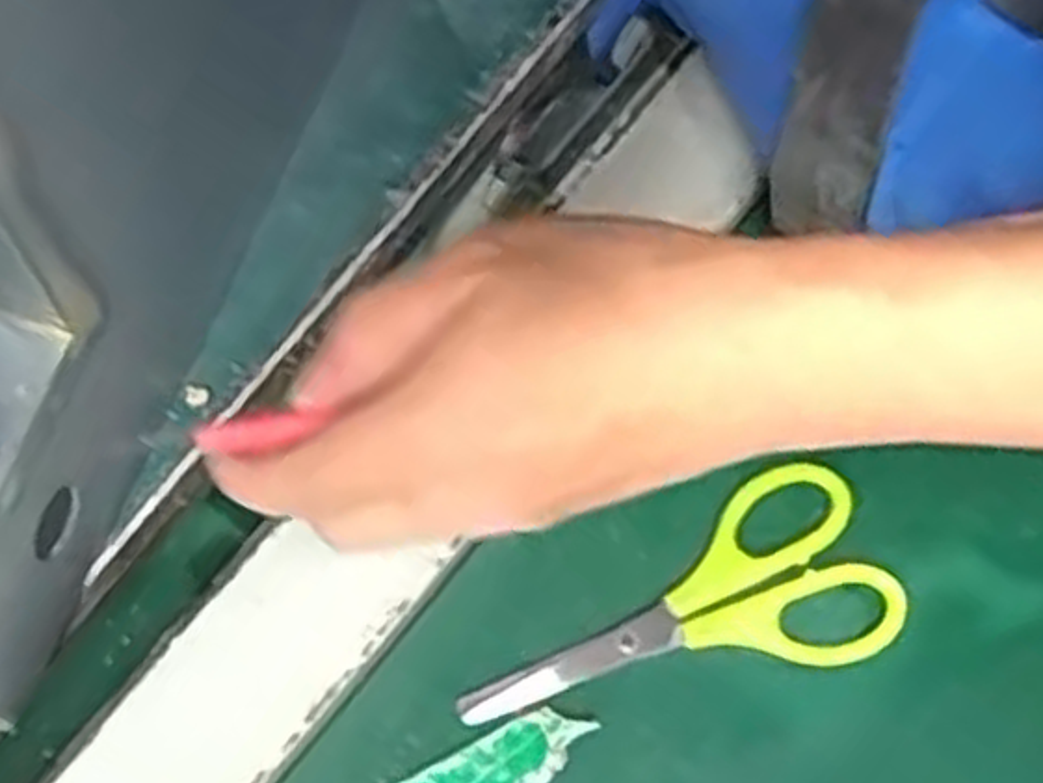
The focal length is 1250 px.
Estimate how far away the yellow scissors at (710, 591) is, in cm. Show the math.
Edge pixels: (458, 701), (903, 630)
Actual span parallel to the image plane ≈ 13.1 cm
Apparent span = √((903 − 458)² + (701 − 630)²) = 451 px
Distance from the camera = focal length × actual span / apparent span = 1250 × 13.1 / 451 = 36.3 cm
